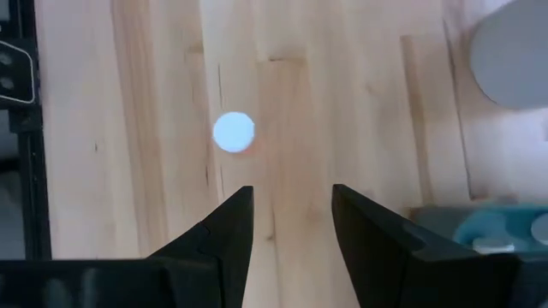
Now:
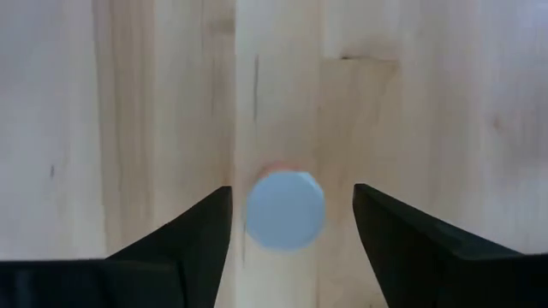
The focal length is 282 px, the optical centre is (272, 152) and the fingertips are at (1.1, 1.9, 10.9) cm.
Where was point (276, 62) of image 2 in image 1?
[230, 67]
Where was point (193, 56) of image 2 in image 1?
[180, 69]
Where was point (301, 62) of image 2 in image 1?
[245, 65]
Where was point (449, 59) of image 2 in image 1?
[335, 51]
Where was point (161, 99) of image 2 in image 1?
[162, 98]
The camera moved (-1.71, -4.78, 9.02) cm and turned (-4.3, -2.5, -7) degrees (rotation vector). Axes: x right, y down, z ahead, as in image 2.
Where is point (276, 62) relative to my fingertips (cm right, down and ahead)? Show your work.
Match in image 1: (230, 67)
Lens distortion: small
Corrected for the turn = (230, 67) rotated by (4.3, 2.5, 7) degrees = (254, 40)
Parallax in x = 254 - 276 = -22 px
Pixels from centre = 254 - 272 = -18 px
Depth = (focal length * move right - pixels from centre * move ahead) / parallax = (282 * (-1.71) - (-18) * 9.02) / (-22) = (-482.22 - (-162.36)) / (-22) = -319.86 / (-22) = 14.5 cm
Right of the camera = (x - centre x) * depth / focal length = (276 - 272) * 14.5 / 282 = 0.2 cm
Down from the camera = (y - centre y) * depth / focal length = (62 - 152) * 14.5 / 282 = -4.6 cm
Offset = (right, down, depth) - fingertips = (0.2, -4.6, 14.5) - (1.1, 1.9, 10.9) = (-0.9, -6.5, 3.6) cm
Between the fingers? no
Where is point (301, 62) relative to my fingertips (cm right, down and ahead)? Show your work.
Match in image 1: (245, 65)
Lens distortion: small
Corrected for the turn = (245, 65) rotated by (4.3, 2.5, 7) degrees = (269, 40)
Parallax in x = 269 - 301 = -32 px
Pixels from centre = 269 - 272 = -3 px
Depth = (focal length * move right - pixels from centre * move ahead) / parallax = (282 * (-1.71) - (-3) * 9.02) / (-32) = (-482.22 - (-27.06)) / (-32) = -455.16 / (-32) = 14.2 cm
Right of the camera = (x - centre x) * depth / focal length = (301 - 272) * 14.2 / 282 = 1.5 cm
Down from the camera = (y - centre y) * depth / focal length = (62 - 152) * 14.2 / 282 = -4.5 cm
Offset = (right, down, depth) - fingertips = (1.5, -4.5, 14.2) - (1.1, 1.9, 10.9) = (0.4, -6.4, 3.3) cm
Between the fingers? no
